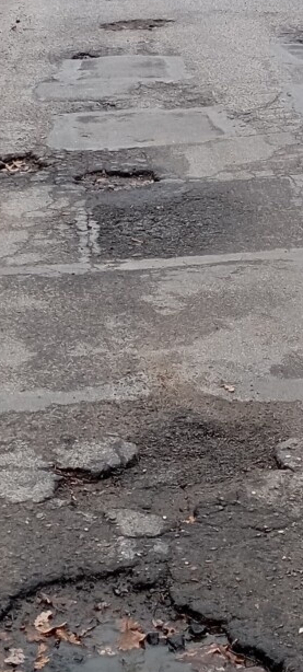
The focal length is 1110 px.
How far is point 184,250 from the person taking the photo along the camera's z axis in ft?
17.5

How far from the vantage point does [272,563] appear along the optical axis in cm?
304

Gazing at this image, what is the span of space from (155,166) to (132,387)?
2778mm

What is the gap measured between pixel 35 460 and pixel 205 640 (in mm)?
997

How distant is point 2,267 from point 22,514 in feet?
6.94

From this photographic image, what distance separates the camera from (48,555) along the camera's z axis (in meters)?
3.12

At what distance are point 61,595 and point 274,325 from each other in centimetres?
183

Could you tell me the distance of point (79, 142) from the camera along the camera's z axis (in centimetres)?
709

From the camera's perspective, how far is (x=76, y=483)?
345 centimetres

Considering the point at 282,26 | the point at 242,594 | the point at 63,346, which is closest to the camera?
the point at 242,594

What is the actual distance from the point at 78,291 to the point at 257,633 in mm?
2414

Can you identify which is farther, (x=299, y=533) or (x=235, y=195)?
(x=235, y=195)

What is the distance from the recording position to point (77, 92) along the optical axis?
8462 mm

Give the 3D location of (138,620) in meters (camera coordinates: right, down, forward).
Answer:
(-0.03, 0.74, 2.89)

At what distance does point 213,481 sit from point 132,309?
4.70 ft

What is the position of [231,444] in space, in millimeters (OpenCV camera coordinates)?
(263, 359, 3642)

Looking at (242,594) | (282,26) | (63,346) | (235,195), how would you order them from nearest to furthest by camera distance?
(242,594) < (63,346) < (235,195) < (282,26)

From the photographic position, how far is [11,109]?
8044 millimetres

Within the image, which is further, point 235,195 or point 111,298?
point 235,195

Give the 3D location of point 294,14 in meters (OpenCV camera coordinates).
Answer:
(1.52, -3.39, 11.82)

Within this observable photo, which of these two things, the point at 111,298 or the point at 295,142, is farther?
the point at 295,142

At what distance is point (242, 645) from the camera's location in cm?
277

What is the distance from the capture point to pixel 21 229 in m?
5.68
